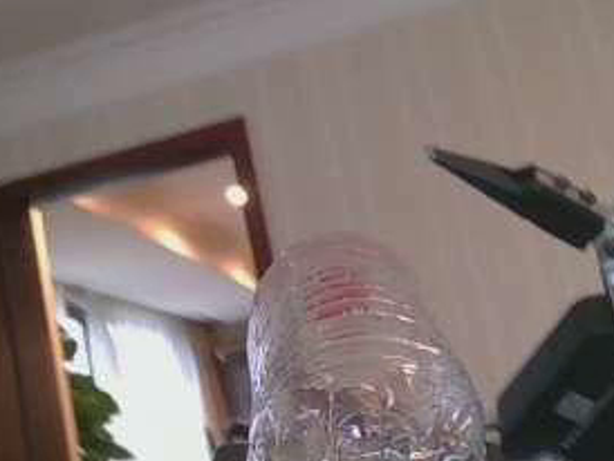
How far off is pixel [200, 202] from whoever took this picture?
2.96 m
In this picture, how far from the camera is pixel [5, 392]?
2.66 m
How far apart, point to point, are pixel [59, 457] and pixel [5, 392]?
0.32 m
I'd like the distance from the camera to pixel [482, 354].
2.57 m
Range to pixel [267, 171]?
2.81 m
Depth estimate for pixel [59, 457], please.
2.83 m
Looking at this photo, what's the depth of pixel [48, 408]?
2.84 m
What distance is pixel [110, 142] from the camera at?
2.94 m
